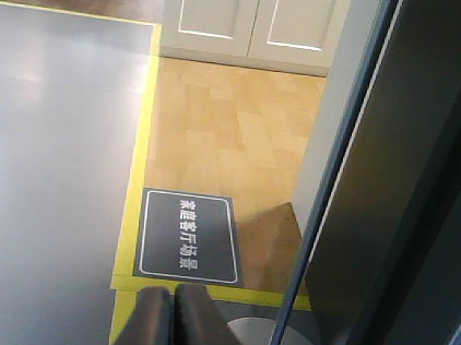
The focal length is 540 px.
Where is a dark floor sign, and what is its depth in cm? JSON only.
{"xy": [187, 242], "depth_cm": 160.7}
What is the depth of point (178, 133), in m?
2.184
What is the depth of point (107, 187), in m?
1.810
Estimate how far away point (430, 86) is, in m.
0.870
